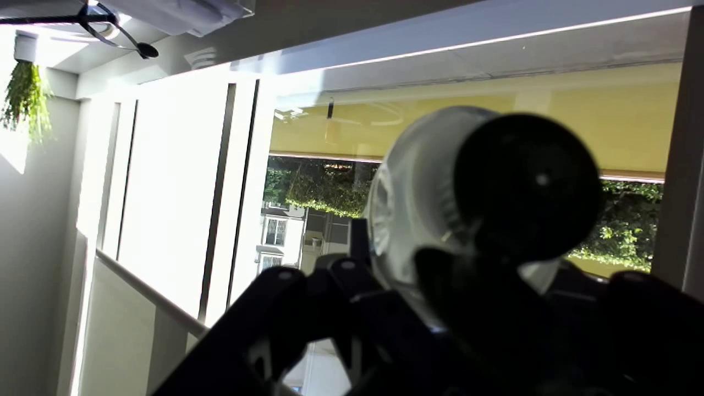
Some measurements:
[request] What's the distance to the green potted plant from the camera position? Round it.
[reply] Approximately 135 centimetres
